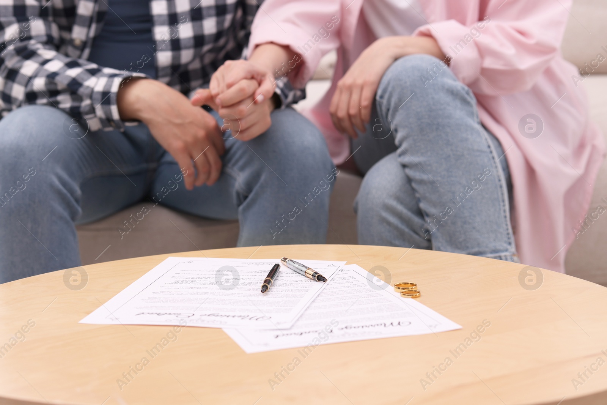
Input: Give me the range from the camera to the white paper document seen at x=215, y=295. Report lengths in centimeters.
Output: I'd say 71.9 centimeters.
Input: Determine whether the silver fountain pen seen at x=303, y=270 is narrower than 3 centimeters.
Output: yes
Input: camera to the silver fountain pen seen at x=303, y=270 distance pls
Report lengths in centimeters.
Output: 76.4 centimeters or so.
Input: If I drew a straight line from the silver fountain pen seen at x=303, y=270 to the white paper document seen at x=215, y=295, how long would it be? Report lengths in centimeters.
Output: The distance is about 10.4 centimeters.
